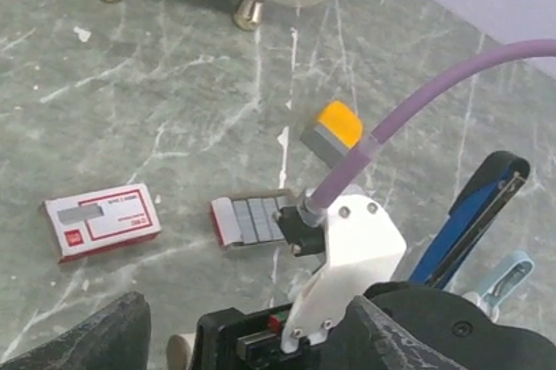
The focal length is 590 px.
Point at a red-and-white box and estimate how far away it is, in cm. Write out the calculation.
Position in the image: (103, 219)
Opposite edges: (53, 231), (153, 206)
Apparent size = sqrt((153 - 53)**2 + (231 - 206)**2) = 103 px
Actual size ~ 6.7 cm
Depth = focal length * actual size / apparent size = 590 * 6.7 / 103 = 38.4 cm
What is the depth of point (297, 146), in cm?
50.6
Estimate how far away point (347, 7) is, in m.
0.608
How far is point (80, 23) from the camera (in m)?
0.431
